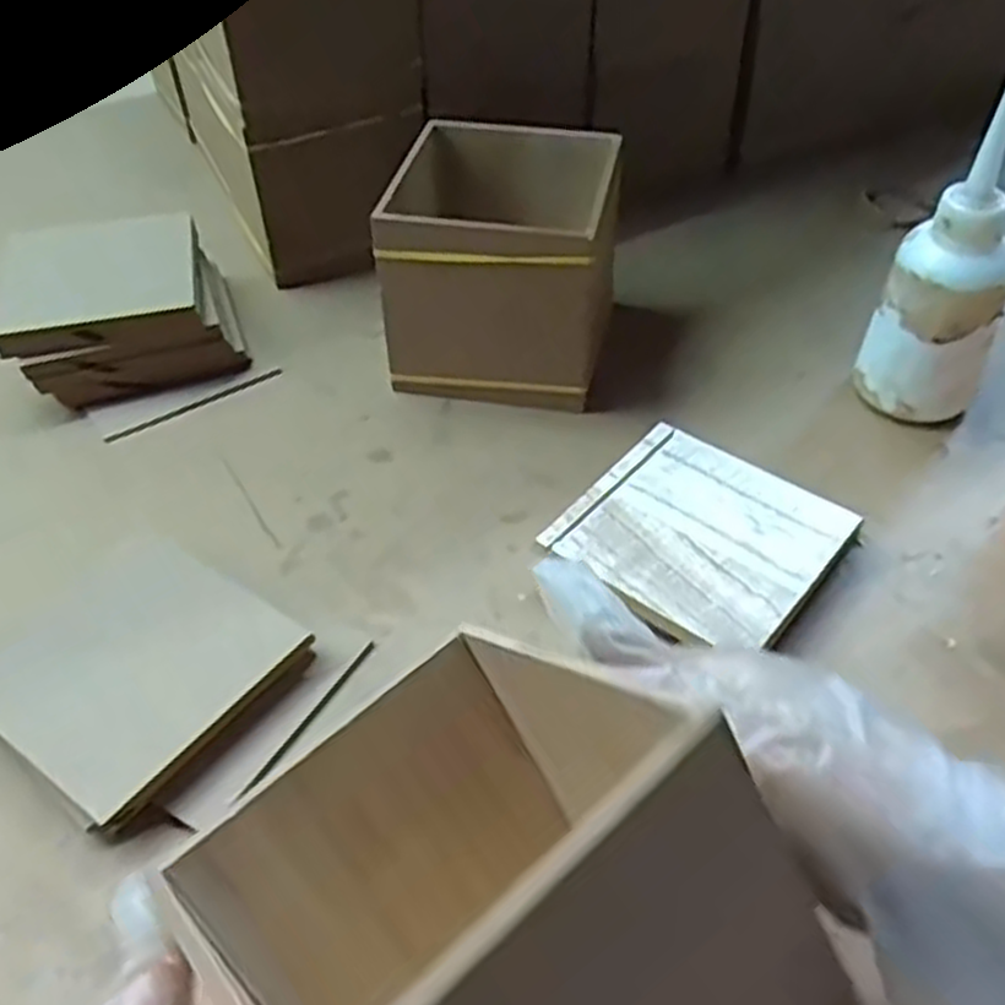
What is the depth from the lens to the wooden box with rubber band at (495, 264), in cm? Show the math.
Opposite edges: (495, 123), (495, 401)
Actual size parallel to the image plane ~ 15.5 cm
Size in the image = 401 - 123 = 278 px
Focal length ~ 950 px
Depth = focal length * actual size / size in the image = 950 * 15.5 / 278 = 53.0 cm
